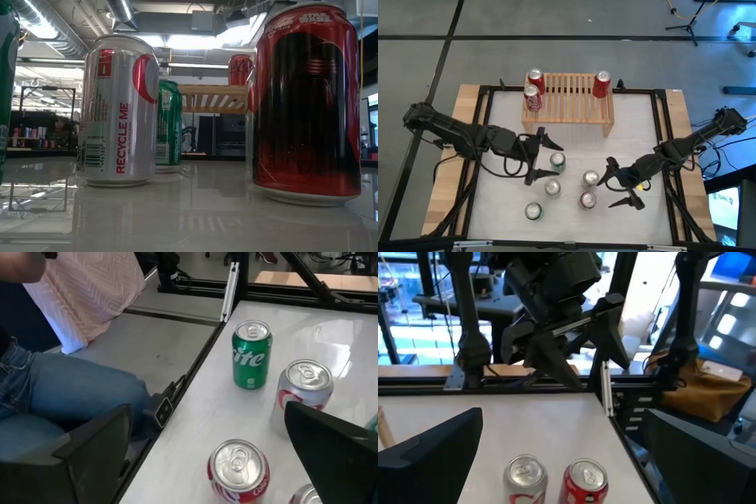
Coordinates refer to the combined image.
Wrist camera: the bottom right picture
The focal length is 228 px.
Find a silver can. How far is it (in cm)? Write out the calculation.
Location: (523, 477)
Edge pixels: (503, 479), (547, 479)
Size in the image = 547 - 503 = 44 px
Physical size ≈ 6.1 cm
Distance = focal length · physical size / size in the image = 228 · 6.1 / 44 = 31.6 cm
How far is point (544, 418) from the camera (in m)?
0.59
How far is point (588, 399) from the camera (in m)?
0.67
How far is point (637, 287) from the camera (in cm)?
279.0
